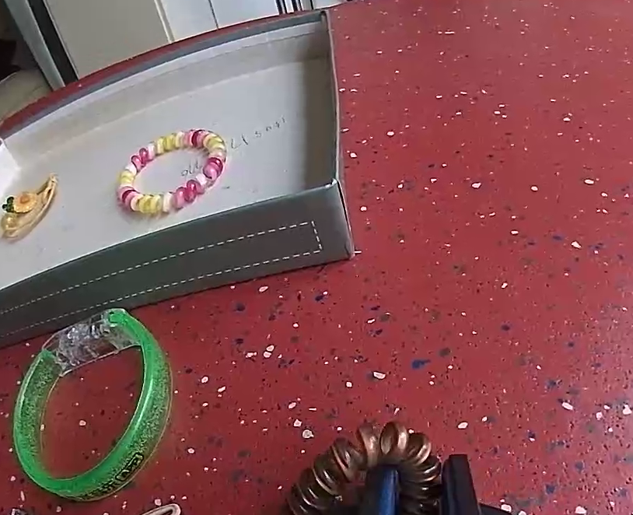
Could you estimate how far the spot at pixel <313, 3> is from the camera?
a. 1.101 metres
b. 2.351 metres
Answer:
a
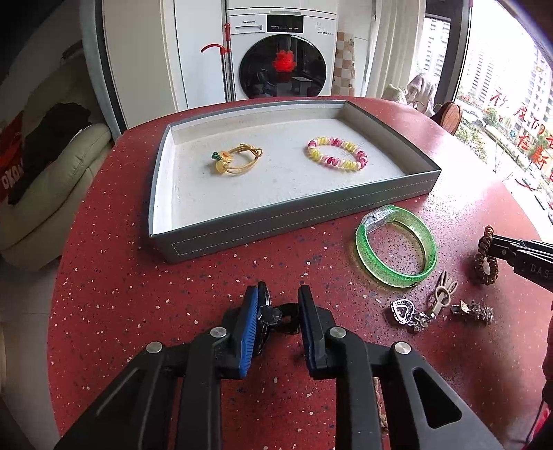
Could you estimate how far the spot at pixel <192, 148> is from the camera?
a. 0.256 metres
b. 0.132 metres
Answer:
a
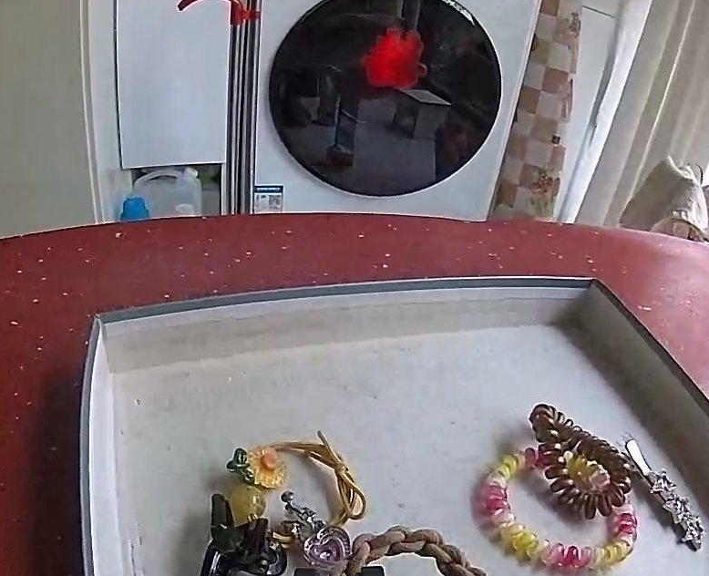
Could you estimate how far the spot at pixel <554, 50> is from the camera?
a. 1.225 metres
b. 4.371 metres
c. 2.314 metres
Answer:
a
